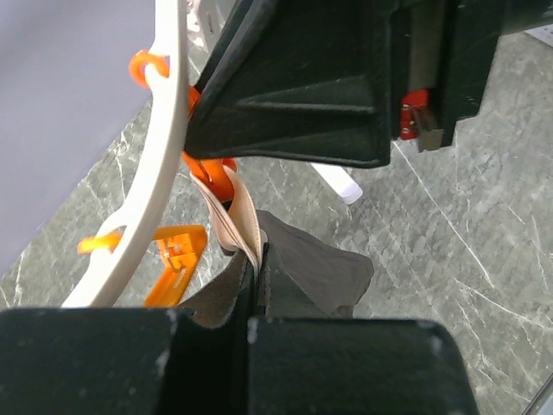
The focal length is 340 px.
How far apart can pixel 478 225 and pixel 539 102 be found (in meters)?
0.197

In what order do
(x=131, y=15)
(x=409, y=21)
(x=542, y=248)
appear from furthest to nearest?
(x=131, y=15)
(x=542, y=248)
(x=409, y=21)

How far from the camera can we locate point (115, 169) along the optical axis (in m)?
0.573

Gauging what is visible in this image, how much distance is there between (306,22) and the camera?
8.9 centimetres

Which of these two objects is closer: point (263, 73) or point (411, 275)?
point (263, 73)

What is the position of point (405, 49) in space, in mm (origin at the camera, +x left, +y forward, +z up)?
(-35, 90, 43)

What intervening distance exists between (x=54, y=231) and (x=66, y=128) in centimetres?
18.1

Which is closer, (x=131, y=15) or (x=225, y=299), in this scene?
(x=225, y=299)

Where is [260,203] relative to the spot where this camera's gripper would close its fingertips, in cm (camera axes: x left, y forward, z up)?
(1.7, 36.4, 2.7)

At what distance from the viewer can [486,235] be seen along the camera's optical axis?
0.446m

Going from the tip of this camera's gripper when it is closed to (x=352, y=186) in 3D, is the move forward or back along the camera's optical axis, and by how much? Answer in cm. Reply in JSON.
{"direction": "forward", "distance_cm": 32.0}

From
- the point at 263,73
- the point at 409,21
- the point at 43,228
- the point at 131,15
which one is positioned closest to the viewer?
the point at 409,21

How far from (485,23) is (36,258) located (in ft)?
2.227

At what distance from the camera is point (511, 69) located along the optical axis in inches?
19.02

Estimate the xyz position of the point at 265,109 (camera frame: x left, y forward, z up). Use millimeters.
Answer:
(3, 112, 33)

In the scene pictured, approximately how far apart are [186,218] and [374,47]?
47.6 centimetres

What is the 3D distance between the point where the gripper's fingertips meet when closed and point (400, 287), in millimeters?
361

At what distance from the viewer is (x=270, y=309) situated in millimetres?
77

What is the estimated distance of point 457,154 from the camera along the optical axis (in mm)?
473

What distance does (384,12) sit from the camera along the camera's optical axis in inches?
3.08

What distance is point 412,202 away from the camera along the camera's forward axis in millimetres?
472

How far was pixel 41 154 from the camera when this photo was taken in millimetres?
505

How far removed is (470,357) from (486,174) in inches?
9.54

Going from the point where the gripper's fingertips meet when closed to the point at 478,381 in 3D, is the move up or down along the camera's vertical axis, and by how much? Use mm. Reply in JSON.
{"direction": "down", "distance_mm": 196}

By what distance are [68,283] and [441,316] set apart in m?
0.565

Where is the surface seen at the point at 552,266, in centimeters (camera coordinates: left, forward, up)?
(-35.2, 42.5, -7.2)

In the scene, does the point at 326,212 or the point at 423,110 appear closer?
the point at 423,110
